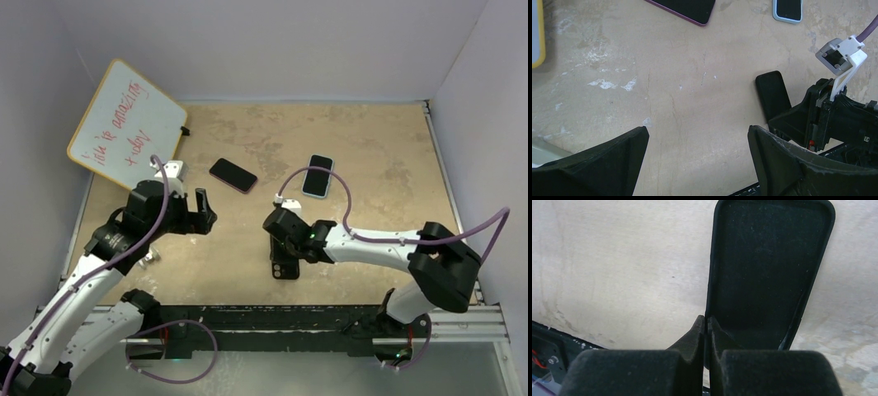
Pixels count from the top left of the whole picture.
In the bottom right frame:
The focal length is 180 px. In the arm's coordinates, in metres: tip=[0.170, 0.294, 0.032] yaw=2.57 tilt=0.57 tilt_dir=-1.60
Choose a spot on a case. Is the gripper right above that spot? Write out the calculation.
Case: at (770, 265)
Spot straight below the gripper: (710, 312)
Gap right in the image ≈ 0.045 m
Gap up in the image ≈ 0.044 m
Image right, in the arm's axes = (cos(yaw), sin(yaw)) = (cos(2.57), sin(2.57)) = (-0.841, 0.541)
Image up, in the arm's axes = (-sin(yaw), cos(yaw)) = (-0.541, -0.841)
Move = gap right × image right + gap up × image up = 0.045 × (-0.841, 0.541) + 0.044 × (-0.541, -0.841) = (-0.062, -0.013) m
Target = tip + move = (0.170, 0.294) + (-0.062, -0.013) = (0.108, 0.281) m
Distance to move = √((-0.062)² + (-0.013)²) = 0.063 m
Lined up (within 0.02 m)? 0.063 ≥ 0.02, so no
